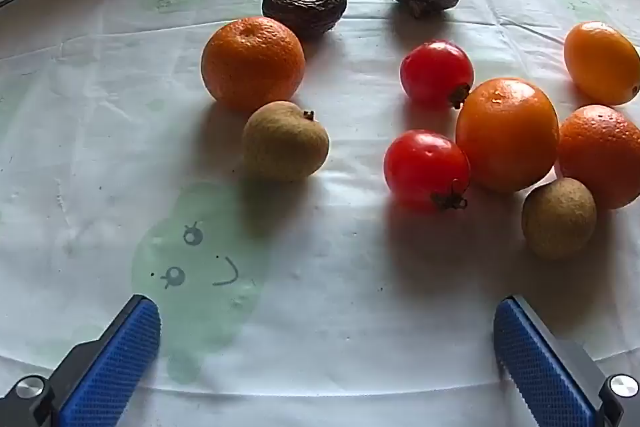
> Would the horizontal pixel coordinate of the centre be larger than that of the large orange located at column 507, row 123?
No
> Seen from the camera, is the motion left or right when the hand shifts sideways from where the red tomato located at column 426, row 168 is to where the tangerine located at column 603, row 150 is?
Right
> If I put my fingers on the right side of the red tomato located at column 426, row 168, from the camera's view, are they between the red tomato located at column 426, row 168 and the tangerine located at column 603, row 150?
Yes
